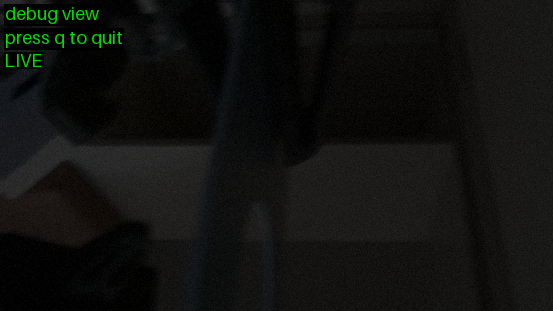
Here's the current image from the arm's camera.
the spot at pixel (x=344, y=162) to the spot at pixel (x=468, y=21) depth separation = 0.140 meters.
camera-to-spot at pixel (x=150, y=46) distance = 0.613 meters.
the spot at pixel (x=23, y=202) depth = 1.150 meters.
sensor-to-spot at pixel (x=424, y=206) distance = 1.150 meters.
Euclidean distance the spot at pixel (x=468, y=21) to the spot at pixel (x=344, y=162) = 0.385 meters.
